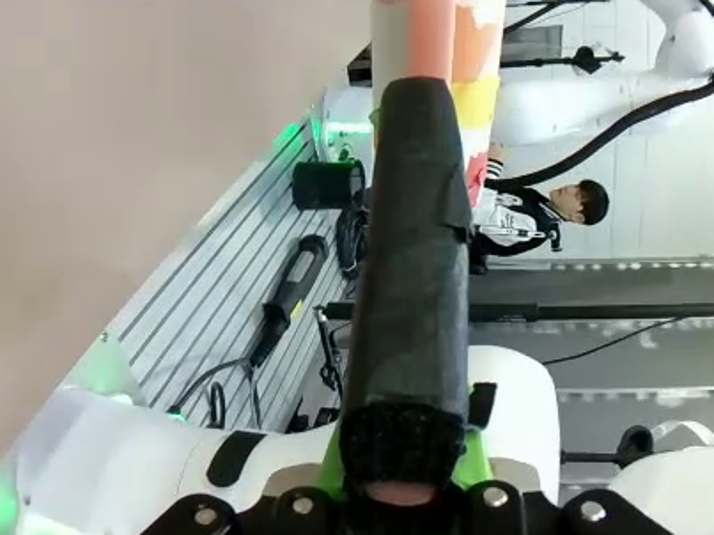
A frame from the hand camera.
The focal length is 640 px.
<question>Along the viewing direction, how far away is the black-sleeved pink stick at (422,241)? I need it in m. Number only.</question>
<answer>0.110</answer>
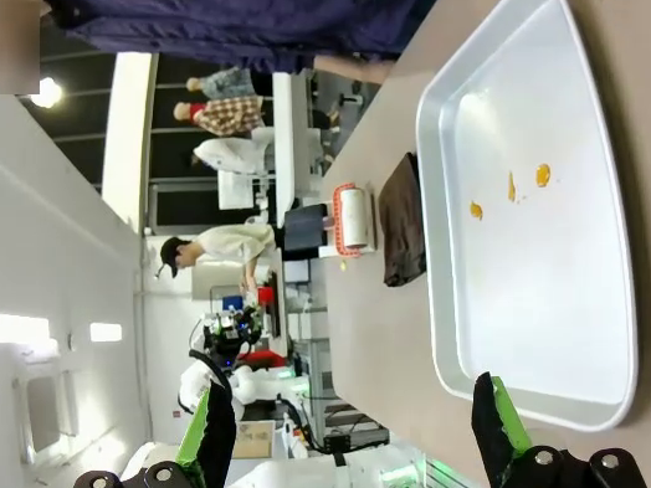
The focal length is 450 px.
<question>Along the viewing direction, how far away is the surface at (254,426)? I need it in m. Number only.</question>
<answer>3.111</answer>
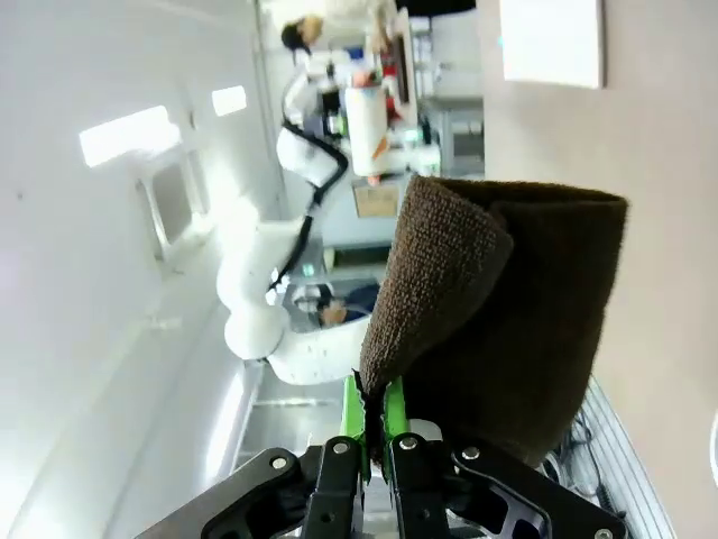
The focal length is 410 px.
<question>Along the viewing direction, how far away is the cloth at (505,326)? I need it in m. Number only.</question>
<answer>0.126</answer>
